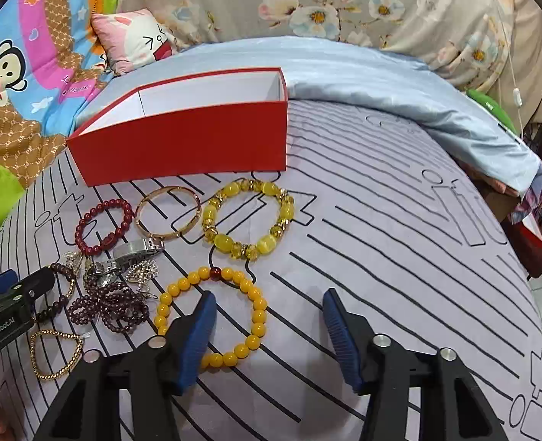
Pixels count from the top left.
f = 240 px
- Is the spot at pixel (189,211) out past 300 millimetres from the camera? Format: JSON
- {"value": false}
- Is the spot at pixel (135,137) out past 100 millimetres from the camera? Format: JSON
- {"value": true}
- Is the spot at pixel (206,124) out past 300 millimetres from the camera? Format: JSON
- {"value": false}
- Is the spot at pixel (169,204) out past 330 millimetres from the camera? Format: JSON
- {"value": false}
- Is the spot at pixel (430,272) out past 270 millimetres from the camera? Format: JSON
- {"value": false}
